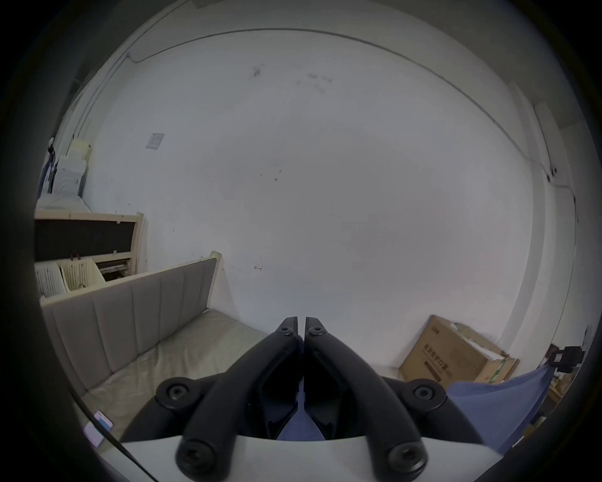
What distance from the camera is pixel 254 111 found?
101.6 centimetres

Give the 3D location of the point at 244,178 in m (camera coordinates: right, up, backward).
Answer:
(-0.361, 0.399, -1.040)

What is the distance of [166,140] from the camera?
111.3cm

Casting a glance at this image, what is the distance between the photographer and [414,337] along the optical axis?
955 millimetres

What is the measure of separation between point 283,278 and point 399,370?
113.5cm

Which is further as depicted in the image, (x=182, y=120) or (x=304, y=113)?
(x=182, y=120)

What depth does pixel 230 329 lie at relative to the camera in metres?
0.936

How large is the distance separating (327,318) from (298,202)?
28.19 inches

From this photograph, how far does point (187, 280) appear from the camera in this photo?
0.743 meters

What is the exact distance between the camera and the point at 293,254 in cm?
102.2

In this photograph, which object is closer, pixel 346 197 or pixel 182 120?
pixel 346 197

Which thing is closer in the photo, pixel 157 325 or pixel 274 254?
pixel 157 325

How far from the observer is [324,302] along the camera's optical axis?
1012mm

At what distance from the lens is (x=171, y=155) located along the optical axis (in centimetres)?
110.7

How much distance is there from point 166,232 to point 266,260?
867 mm

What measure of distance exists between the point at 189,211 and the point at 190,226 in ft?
0.357

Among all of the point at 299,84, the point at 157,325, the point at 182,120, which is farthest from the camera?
the point at 182,120

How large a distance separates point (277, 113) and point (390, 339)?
1.698 metres

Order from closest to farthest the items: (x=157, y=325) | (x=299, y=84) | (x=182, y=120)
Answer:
(x=157, y=325)
(x=299, y=84)
(x=182, y=120)

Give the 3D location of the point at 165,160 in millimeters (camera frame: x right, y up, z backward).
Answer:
(-1147, 683, -1116)

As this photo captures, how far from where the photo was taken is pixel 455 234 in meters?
0.897

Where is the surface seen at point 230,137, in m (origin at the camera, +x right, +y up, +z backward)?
(-0.496, 0.725, -1.042)

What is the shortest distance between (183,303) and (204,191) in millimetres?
739
